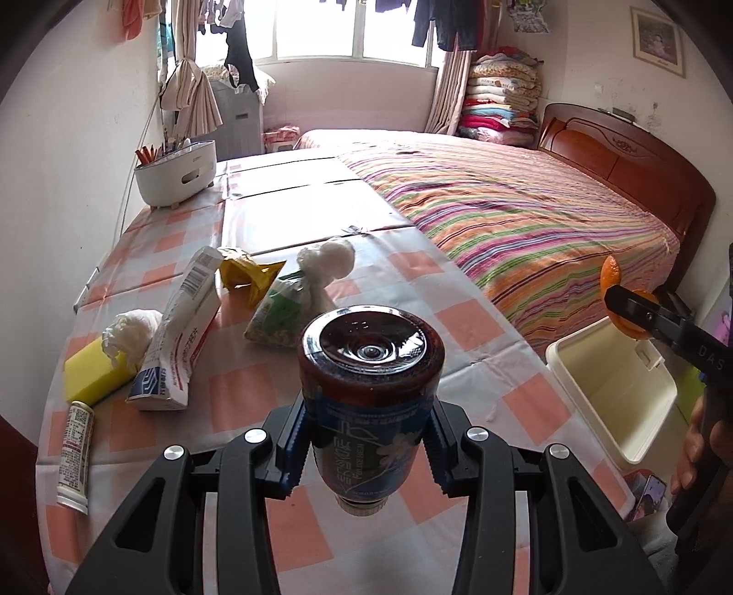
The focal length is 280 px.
Distance of pixel 287,336 from the lens? Report lengths in millimetres. Reply in plain English.

It's roughly 226 millimeters from the lens.

From this vantage point, how far off is pixel 474,151? Report lengths in millimetres. Reply in plain English.

1073 millimeters or so.

Say which is more distant from the camera: the table at 462,320 or pixel 169,412. Reply in plain English.

The more distant is the table at 462,320.

What's the distance from my viewpoint to pixel 337,185? Report lengths in millimetres. Reply in plain English.

Looks like 565 millimeters.

Range to pixel 373,203? Report lengths in millimetres. Reply in plain English.

The depth is 493 millimeters.

For this image, determine the depth of pixel 287,134. Report lengths in millimetres. Reply in plain English.

Approximately 1884 millimeters.

